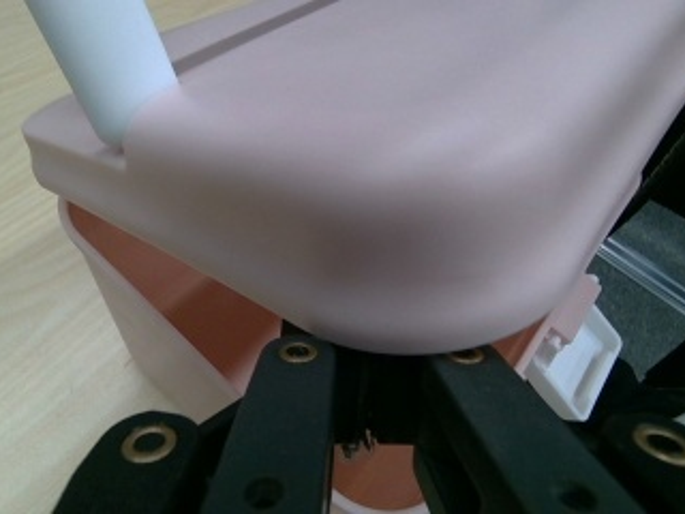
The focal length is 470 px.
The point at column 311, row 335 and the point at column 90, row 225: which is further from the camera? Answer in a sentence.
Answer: That's the point at column 90, row 225.
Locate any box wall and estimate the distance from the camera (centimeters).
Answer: column 148, row 311, 14 centimeters
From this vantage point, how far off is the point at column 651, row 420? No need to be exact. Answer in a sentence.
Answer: The camera is 6 centimeters from the point at column 651, row 420.
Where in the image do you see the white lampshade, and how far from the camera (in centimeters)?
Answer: I don't see the white lampshade anywhere in the frame.
